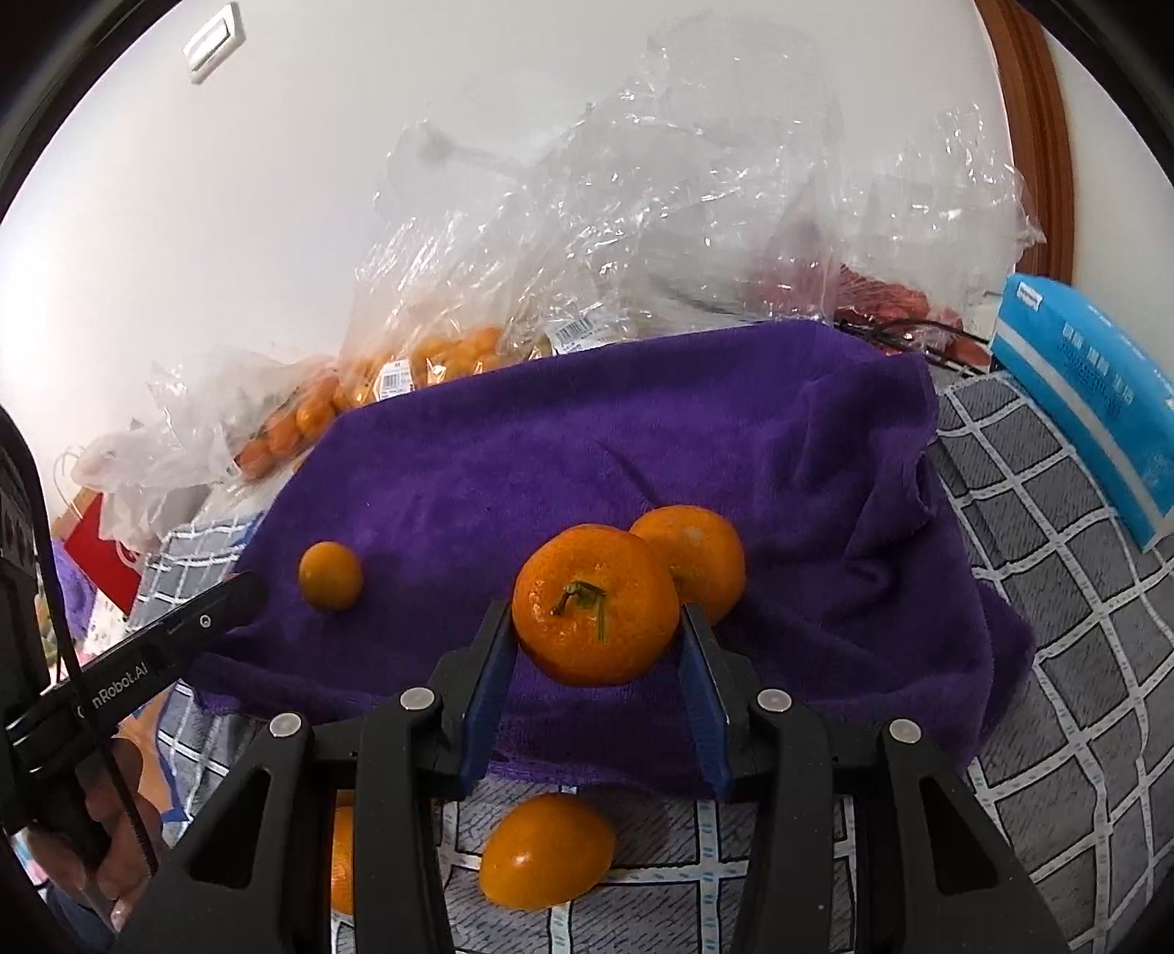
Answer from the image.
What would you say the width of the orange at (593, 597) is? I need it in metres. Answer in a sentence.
To fit around the orange at (593, 597), the fingers should spread 0.039 meters.
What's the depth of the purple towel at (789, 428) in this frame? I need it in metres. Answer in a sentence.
The depth of the purple towel at (789, 428) is 0.192 meters.
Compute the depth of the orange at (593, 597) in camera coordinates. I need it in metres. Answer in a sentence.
The distance between the lens and the orange at (593, 597) is 0.102 meters.
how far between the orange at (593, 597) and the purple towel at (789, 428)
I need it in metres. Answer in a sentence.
The distance from the orange at (593, 597) to the purple towel at (789, 428) is 0.137 meters.
